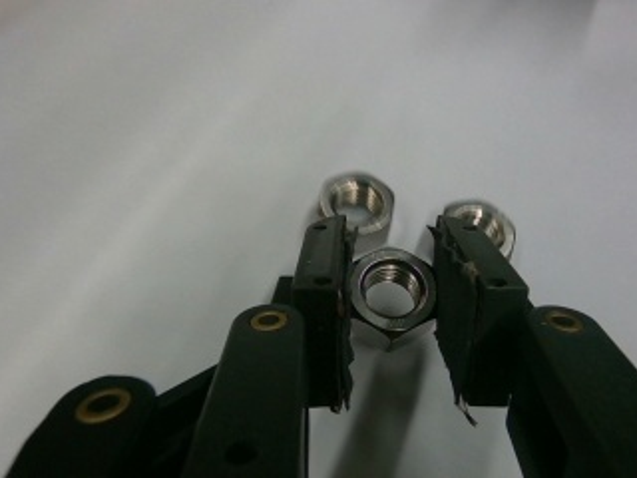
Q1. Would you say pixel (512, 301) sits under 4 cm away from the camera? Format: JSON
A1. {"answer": false}

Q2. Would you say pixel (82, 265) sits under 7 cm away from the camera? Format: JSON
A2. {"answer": false}

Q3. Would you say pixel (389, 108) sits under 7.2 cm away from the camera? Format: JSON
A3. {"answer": false}

